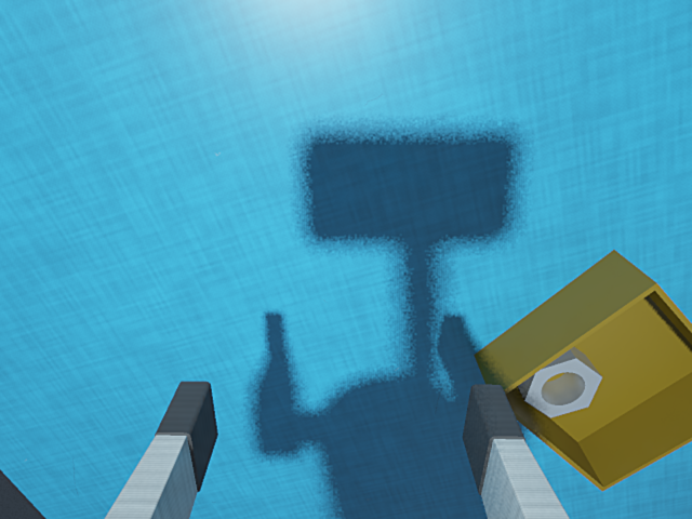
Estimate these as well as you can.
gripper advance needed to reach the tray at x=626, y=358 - 93 mm.
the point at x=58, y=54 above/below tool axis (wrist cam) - Up: 85 mm.
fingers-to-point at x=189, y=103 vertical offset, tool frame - Up: 68 mm.
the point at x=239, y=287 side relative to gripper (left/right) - Left.
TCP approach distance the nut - 86 mm.
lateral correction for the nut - Right.
